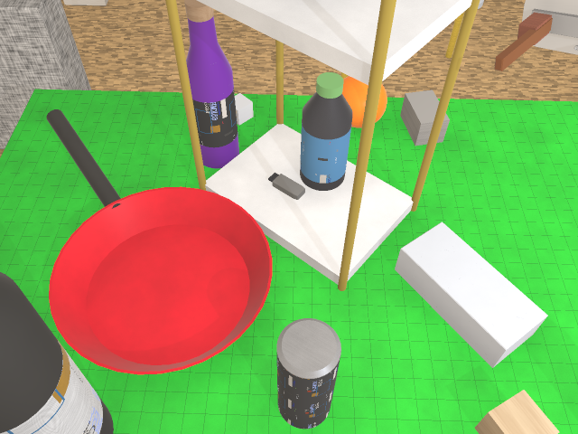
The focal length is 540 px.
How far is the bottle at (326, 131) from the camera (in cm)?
63.0
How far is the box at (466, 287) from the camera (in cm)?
55.4
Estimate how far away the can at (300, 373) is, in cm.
44.8
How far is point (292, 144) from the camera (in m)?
0.75
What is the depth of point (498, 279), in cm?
58.4
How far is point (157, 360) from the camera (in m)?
0.57
